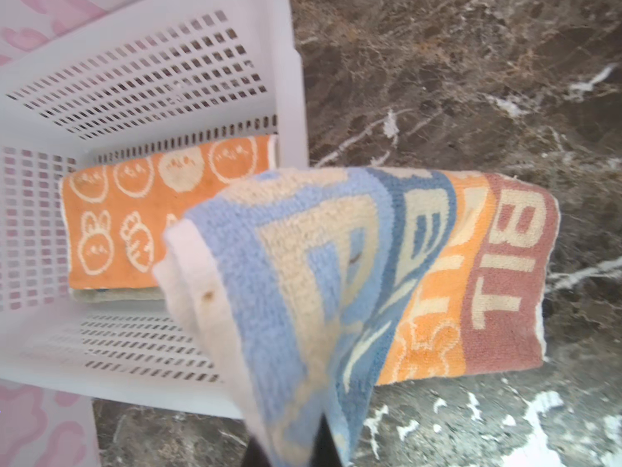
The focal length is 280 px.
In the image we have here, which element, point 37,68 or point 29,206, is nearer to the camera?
point 37,68

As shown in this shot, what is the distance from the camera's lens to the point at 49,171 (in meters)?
0.306

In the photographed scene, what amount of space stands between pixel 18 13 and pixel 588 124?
51.1 cm

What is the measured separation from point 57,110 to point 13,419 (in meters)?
0.356

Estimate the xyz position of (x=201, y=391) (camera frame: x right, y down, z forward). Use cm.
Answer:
(-7.3, 9.8, 18.0)

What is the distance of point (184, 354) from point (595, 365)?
30.3cm

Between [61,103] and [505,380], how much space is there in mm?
465

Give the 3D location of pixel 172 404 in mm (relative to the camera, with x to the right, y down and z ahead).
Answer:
(-94, 108, 182)

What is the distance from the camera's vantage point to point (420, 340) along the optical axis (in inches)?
7.28

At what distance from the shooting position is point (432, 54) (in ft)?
0.796

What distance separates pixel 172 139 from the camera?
309mm

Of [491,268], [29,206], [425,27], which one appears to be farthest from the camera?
[29,206]

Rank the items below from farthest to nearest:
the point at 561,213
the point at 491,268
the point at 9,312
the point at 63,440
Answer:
the point at 63,440, the point at 9,312, the point at 561,213, the point at 491,268

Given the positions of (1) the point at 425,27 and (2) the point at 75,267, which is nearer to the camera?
(1) the point at 425,27

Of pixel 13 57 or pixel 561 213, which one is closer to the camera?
pixel 561 213

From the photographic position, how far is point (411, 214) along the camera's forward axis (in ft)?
0.343

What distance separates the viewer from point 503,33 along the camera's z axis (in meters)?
0.230

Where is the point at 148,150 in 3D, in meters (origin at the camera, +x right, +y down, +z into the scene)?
(-0.196, -0.093, 0.322)

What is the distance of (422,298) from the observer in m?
0.179

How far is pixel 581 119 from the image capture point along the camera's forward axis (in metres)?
0.217

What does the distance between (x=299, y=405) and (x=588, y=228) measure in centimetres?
25.2

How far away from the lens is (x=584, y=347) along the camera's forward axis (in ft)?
0.705

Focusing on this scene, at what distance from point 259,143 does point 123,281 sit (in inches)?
7.78
